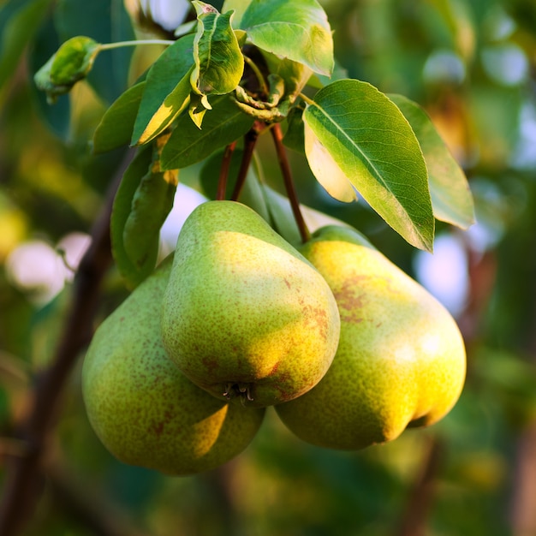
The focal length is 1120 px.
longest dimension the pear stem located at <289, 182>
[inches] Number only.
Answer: 2.0
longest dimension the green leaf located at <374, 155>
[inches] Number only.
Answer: 2.7
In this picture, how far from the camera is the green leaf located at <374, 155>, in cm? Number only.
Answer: 40.9
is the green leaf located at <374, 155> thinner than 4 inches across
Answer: Yes
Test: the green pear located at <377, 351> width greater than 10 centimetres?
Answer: No
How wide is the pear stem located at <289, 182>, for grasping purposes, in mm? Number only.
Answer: 4
